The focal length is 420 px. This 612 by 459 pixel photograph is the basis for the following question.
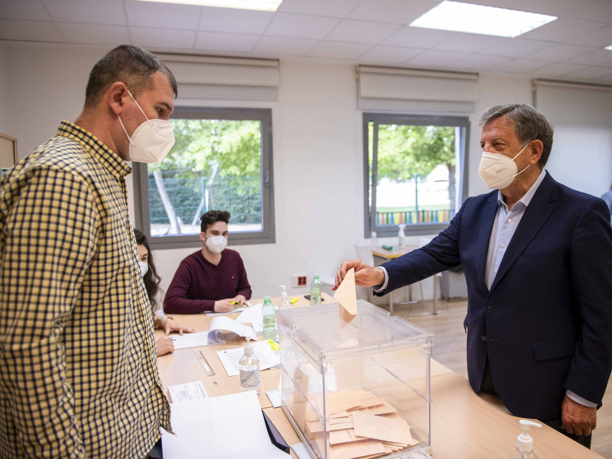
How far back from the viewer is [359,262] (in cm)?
152

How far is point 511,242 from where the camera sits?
1.34 metres

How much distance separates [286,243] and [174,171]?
4.84 ft

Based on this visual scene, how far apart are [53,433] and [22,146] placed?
418cm

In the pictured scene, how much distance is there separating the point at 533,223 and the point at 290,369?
0.90 m

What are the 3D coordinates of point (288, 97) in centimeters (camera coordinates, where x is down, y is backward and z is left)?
(-151, -475, 20)

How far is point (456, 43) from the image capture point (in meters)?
4.28

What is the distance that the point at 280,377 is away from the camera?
152 cm

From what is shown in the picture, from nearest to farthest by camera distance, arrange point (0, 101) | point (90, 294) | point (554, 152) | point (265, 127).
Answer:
1. point (90, 294)
2. point (0, 101)
3. point (265, 127)
4. point (554, 152)

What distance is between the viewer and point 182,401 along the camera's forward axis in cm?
140

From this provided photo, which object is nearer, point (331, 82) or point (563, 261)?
point (563, 261)

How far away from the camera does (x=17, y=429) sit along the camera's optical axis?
762 millimetres

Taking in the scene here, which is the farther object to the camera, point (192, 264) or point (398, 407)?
point (192, 264)

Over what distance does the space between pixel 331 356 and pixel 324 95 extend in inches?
170

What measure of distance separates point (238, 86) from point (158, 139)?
11.8 feet

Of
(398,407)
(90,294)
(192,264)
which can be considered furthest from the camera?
(192,264)

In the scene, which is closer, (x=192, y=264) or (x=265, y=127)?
(x=192, y=264)

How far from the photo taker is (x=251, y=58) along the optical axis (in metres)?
4.49

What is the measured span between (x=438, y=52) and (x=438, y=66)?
56cm

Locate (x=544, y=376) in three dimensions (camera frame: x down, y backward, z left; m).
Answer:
(0.46, -1.30, -0.75)

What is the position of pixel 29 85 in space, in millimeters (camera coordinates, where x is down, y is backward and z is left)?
(-1379, -4028, 2646)

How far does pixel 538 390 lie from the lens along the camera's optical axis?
1288 mm

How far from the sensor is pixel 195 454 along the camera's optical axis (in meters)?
1.09
